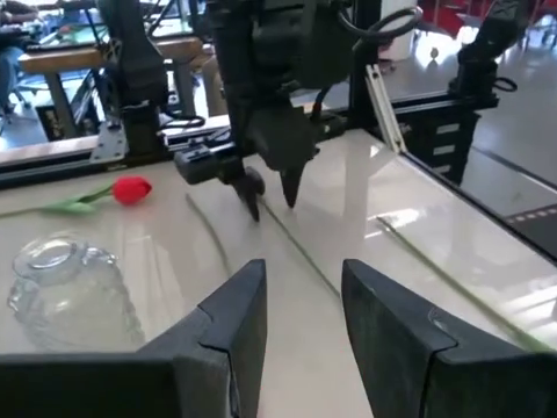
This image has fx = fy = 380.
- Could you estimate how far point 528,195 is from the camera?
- approx. 1.90 m
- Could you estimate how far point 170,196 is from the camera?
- approx. 0.49 m
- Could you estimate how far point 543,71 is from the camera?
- approx. 3.74 m
